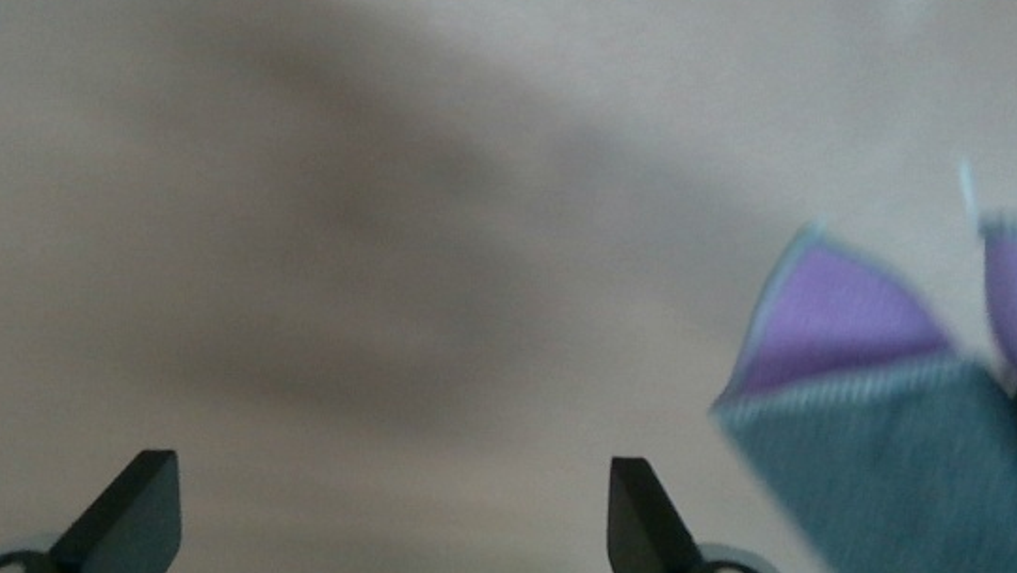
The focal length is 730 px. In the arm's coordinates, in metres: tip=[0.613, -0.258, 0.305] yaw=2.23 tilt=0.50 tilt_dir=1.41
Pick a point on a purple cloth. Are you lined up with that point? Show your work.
Purple cloth: at (835, 311)
Going straight down, the gripper lands at: (235, 116)
Gap right in the image ≈ 0.156 m
Gap up in the image ≈ -0.002 m
Image right, in the arm's axes = (cos(yaw), sin(yaw)) = (cos(2.23), sin(2.23)) = (-0.612, 0.790)
Image up, in the arm's axes = (-sin(yaw), cos(yaw)) = (-0.790, -0.612)
Move = gap right × image right + gap up × image up = 0.156 × (-0.612, 0.790) + (-0.002) × (-0.790, -0.612) = (-0.094, 0.124) m
Goal = tip + move = (0.613, -0.258) + (-0.094, 0.124) = (0.519, -0.134) m
Distance to move = √((-0.094)² + 0.124²) = 0.156 m
Lined up (within 0.02 m)? 0.156 ≥ 0.02, so no
